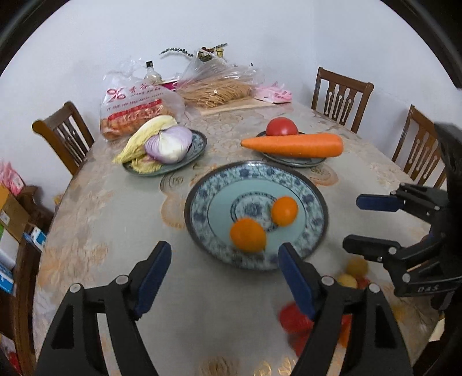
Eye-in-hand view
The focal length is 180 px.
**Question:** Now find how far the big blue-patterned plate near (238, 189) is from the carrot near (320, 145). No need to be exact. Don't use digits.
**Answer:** Sixteen centimetres

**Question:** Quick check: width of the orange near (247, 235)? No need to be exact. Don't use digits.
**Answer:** Three centimetres

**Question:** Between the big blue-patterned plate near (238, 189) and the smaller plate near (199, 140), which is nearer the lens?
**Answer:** The big blue-patterned plate

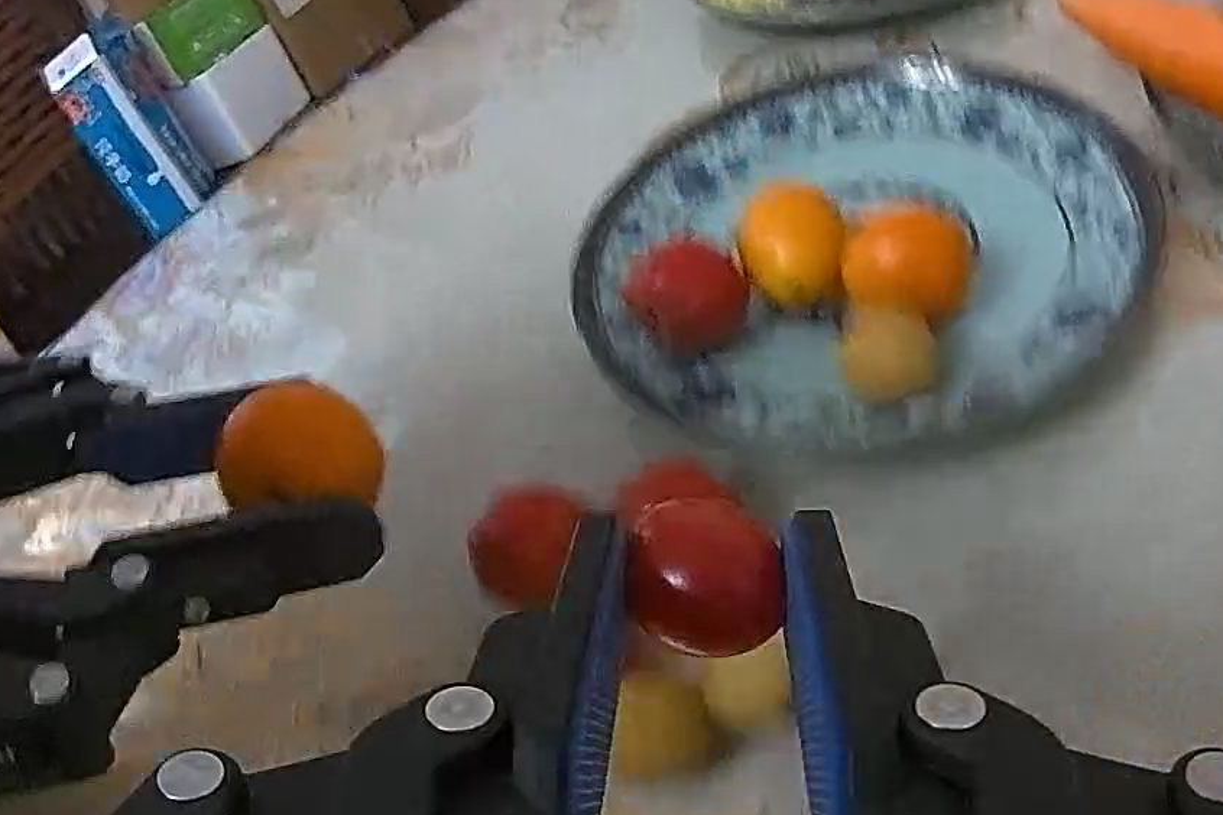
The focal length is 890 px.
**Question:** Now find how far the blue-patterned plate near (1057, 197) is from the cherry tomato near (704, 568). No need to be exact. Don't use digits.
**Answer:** Nineteen centimetres

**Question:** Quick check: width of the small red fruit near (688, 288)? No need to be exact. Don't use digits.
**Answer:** Three centimetres

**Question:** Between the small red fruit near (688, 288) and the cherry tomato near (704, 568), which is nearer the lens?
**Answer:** The cherry tomato

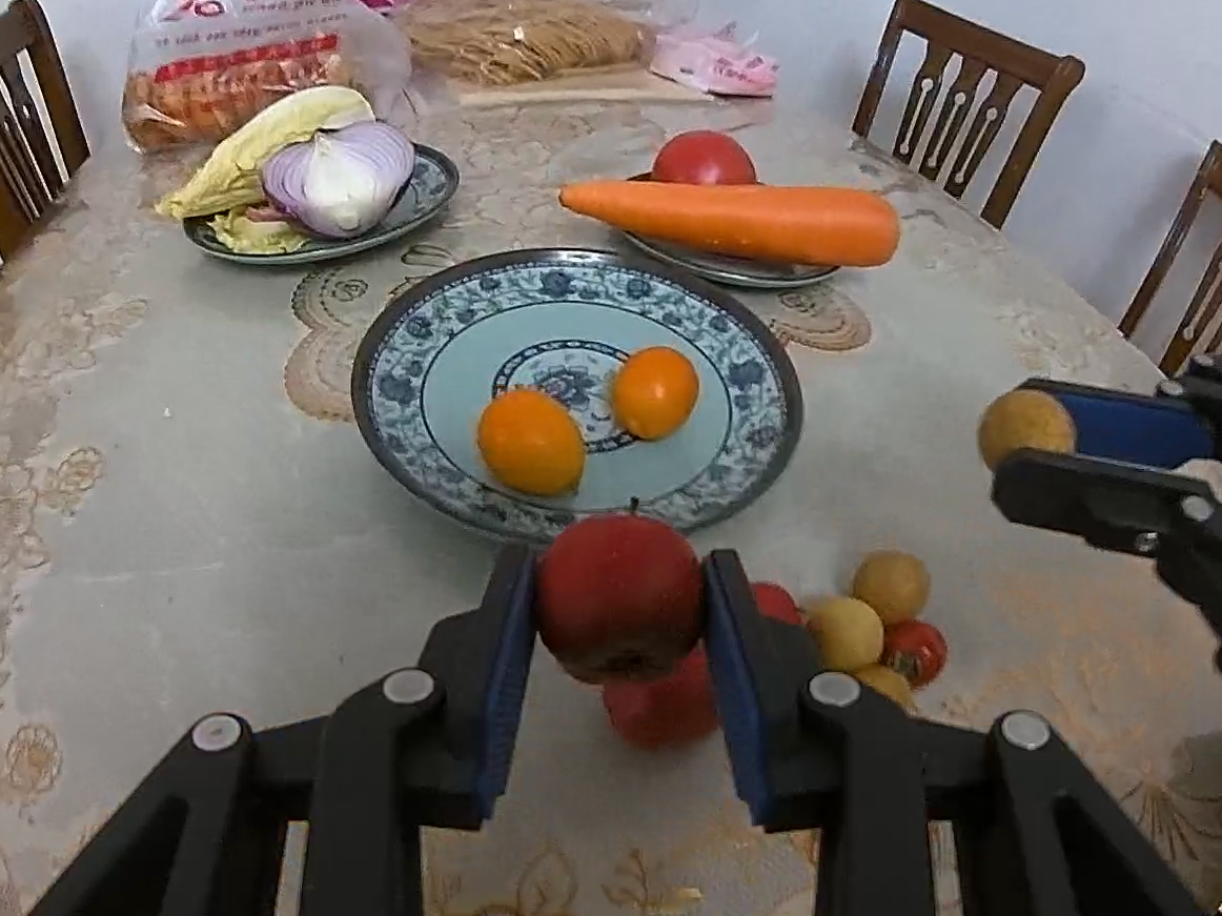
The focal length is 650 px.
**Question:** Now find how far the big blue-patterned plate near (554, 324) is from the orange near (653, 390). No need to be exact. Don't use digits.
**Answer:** Eight centimetres

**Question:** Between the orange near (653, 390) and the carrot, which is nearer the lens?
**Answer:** The orange

